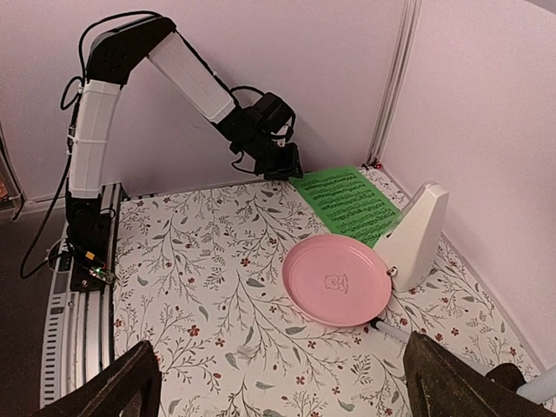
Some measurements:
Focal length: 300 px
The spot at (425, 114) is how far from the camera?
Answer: 66 cm
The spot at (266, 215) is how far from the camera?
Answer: 64 cm
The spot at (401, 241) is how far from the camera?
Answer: 48 cm
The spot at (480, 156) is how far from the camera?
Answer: 53 cm
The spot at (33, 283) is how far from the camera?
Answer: 42 cm
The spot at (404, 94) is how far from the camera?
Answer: 72 cm
